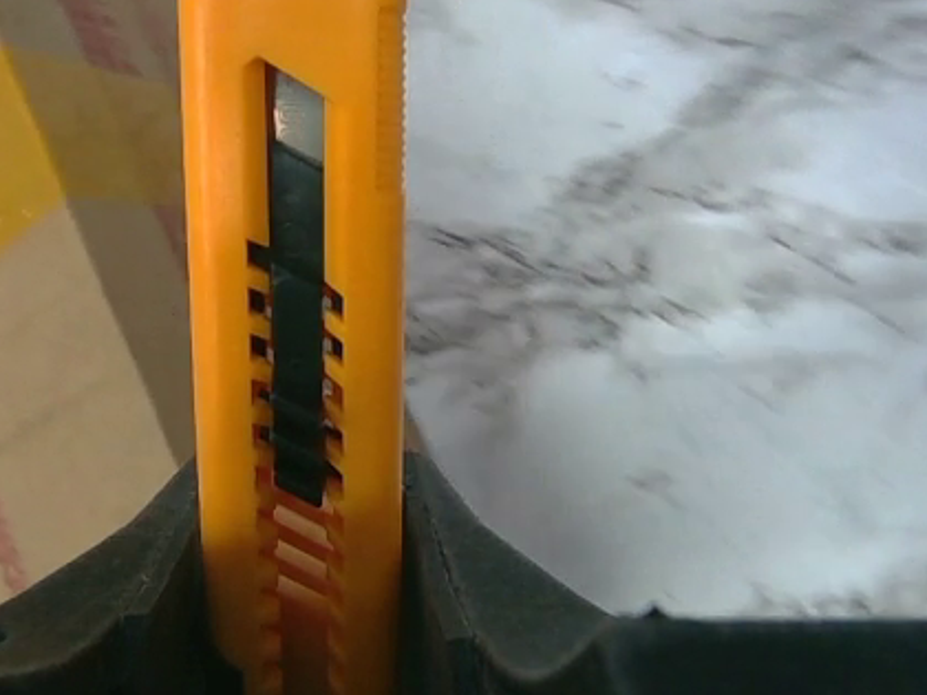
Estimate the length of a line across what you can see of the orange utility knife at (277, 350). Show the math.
Physical span ≈ 2.2 cm
Edge pixels: (195, 350), (400, 350)
Apparent span = 400 - 195 = 205 px
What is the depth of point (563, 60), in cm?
29.0
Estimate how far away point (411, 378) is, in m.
0.32
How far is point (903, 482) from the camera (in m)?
0.26
